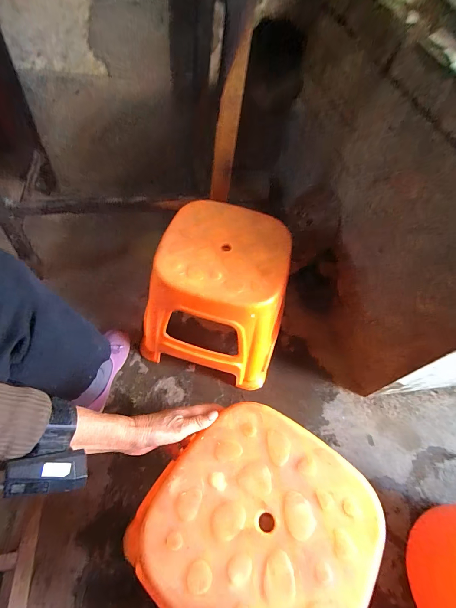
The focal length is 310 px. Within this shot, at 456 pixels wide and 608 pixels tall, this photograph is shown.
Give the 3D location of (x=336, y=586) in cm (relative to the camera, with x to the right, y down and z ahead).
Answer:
(11.4, 30.5, 32.0)

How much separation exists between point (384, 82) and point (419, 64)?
117mm

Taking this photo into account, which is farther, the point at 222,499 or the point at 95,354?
the point at 95,354

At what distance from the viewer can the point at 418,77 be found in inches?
20.86

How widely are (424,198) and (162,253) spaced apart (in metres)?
0.463

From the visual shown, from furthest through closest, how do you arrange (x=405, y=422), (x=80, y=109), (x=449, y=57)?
1. (x=80, y=109)
2. (x=405, y=422)
3. (x=449, y=57)

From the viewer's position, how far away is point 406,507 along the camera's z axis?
64.8cm

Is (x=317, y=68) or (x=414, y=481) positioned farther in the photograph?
(x=317, y=68)

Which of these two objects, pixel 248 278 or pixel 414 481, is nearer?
pixel 248 278

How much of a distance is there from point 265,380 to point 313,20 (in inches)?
34.78

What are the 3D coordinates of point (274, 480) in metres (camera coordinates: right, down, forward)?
(0.057, 0.224, 0.377)

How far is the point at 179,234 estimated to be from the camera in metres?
0.600

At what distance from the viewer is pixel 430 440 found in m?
0.733

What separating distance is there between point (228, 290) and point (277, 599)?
40.9 cm

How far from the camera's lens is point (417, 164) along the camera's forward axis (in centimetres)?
56.8

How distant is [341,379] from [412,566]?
0.374m

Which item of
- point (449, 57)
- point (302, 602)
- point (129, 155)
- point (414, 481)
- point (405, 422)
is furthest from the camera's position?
point (129, 155)

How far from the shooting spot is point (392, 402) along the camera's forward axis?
766mm

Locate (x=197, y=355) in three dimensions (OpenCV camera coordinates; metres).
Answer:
(-0.071, 0.119, 0.668)

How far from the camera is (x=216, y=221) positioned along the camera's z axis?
2.101ft

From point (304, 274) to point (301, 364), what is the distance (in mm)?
268

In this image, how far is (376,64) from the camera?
621 mm

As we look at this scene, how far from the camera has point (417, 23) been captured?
1.783 feet
